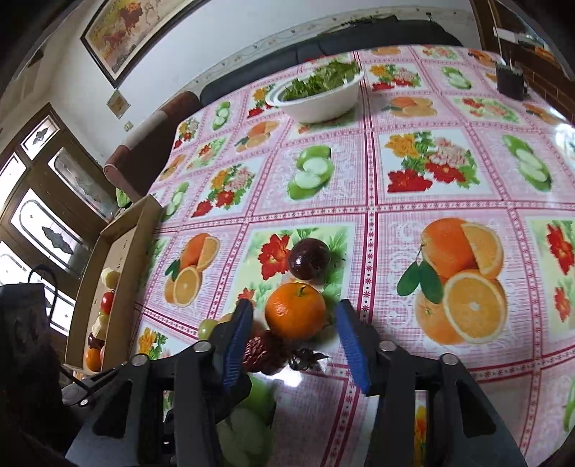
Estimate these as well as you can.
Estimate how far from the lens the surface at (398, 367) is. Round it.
0.06 m.
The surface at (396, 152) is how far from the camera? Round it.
0.19 m.
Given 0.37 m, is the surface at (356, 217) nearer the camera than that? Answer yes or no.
Yes.
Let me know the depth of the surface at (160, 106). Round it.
1.54 m.
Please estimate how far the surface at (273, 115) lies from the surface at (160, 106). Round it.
2.06 m.
